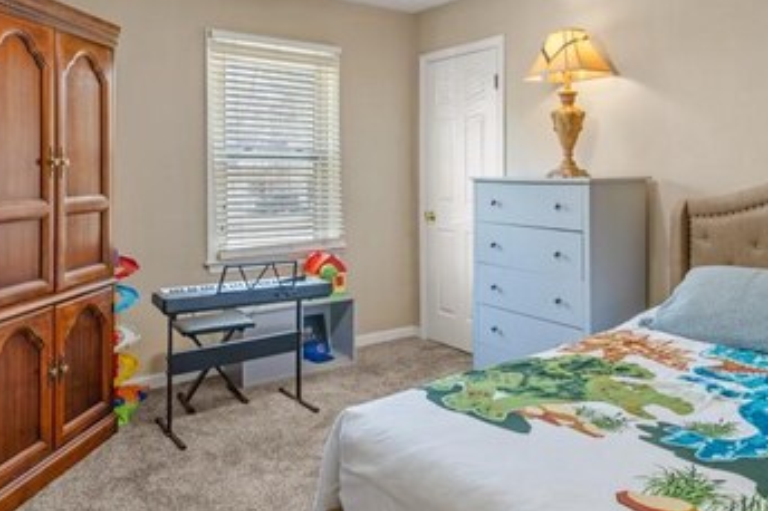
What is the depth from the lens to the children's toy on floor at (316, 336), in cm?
408.2
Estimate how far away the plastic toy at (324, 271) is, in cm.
413.5
